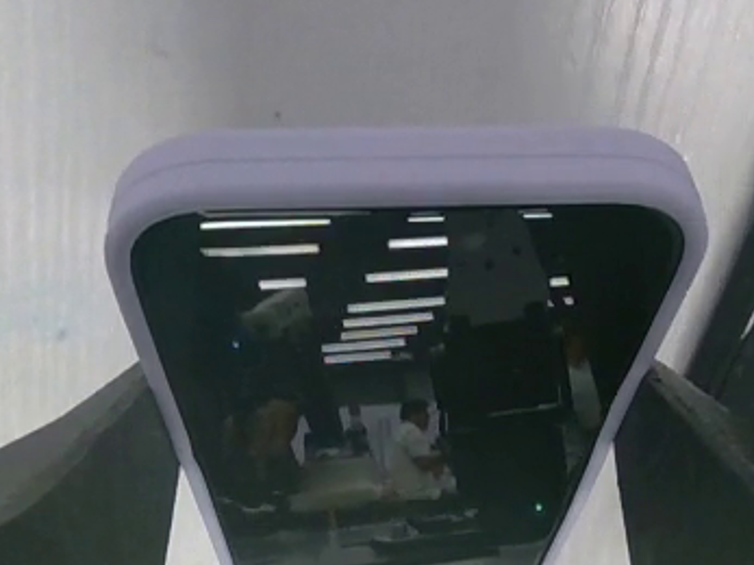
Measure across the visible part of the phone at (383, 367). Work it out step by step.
True size ≈ 7.2 cm
Opposite edges: (143, 370), (647, 364)
Size in pixels = √((647 - 143)² + (370 - 364)²) = 504 px
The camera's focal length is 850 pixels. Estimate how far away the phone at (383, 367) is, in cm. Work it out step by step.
Distance from the camera = focal length · true size / size in pixels = 850 · 7.2 / 504 = 12.1 cm
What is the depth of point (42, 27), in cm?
15.6
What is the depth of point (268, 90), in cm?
16.2
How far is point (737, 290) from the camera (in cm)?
17.8
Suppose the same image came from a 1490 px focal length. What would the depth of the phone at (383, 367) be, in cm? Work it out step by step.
Distance from the camera = focal length · true size / size in pixels = 1490 · 7.2 / 504 = 21.3 cm
